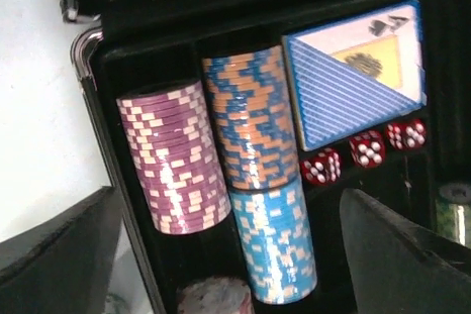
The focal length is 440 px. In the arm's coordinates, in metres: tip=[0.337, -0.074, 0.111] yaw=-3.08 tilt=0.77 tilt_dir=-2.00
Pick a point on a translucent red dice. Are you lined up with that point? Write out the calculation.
Translucent red dice: at (366, 142)
Spot straight below the gripper: (181, 165)
Error right in the picture: about 0.122 m
Error up in the picture: about -0.005 m (measured parallel to the ground, though from here the point appears above the landing spot)
Picture right, in the arm's axes = (cos(yaw), sin(yaw)) = (cos(-3.08), sin(-3.08)) = (-0.998, -0.062)
Picture up, in the arm's axes = (-sin(yaw), cos(yaw)) = (0.062, -0.998)
Move = error right * picture right + error up * picture up = 0.122 * (-0.998, -0.062) + (-0.005) * (0.062, -0.998) = (-0.122, -0.003) m
Target = tip + move = (0.337, -0.074) + (-0.122, -0.003) = (0.215, -0.077) m
Length of the move = sqrt((-0.122)^2 + (-0.003)^2) = 0.122 m
Lined up (within 0.02 m)? 0.122 >= 0.02, so no
